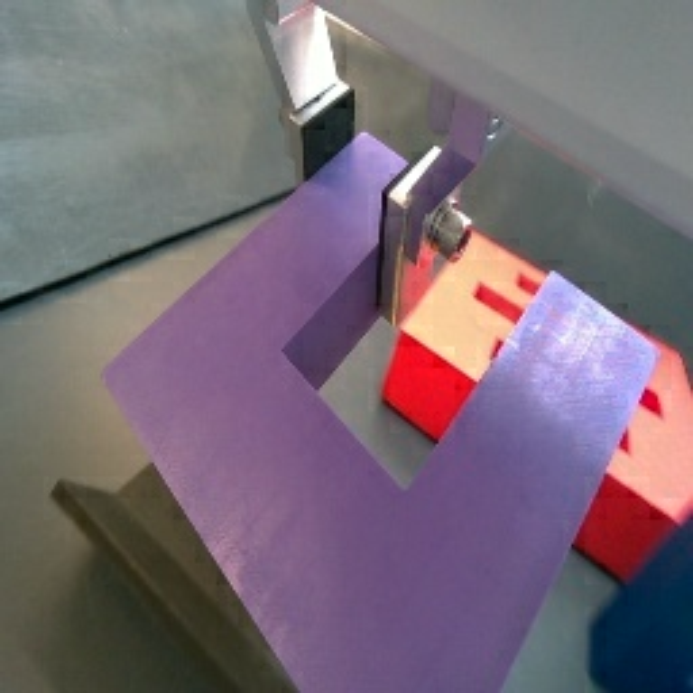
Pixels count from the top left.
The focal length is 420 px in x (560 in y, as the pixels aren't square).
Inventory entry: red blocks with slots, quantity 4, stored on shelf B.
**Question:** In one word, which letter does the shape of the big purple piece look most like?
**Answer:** U

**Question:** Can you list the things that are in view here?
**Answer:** Gripper fingers, a purple piece, a red block with cutouts, a brown piece and a dark blue object

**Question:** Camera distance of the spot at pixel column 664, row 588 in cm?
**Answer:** 20.6 centimetres.

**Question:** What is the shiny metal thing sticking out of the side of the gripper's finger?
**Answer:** A bolt or screw

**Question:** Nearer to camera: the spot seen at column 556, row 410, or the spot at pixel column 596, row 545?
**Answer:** The spot seen at column 556, row 410.

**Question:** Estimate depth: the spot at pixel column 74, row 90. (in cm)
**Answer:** 34.3 centimetres.

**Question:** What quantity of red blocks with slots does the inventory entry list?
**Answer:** 4 blocks

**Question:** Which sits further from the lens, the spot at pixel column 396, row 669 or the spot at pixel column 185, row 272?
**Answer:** The spot at pixel column 185, row 272.

